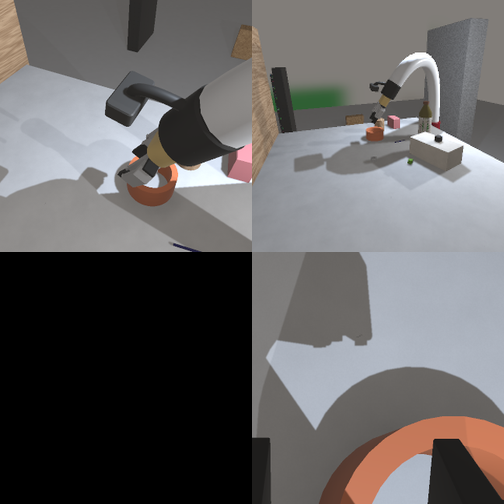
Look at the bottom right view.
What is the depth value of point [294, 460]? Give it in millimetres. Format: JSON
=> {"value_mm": 272}
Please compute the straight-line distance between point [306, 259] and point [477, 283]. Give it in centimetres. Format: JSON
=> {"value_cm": 8.8}
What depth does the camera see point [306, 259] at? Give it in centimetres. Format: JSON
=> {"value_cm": 29.2}
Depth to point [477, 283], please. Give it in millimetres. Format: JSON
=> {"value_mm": 313}
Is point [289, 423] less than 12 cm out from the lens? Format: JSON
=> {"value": false}
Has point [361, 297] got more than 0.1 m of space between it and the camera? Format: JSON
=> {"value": true}
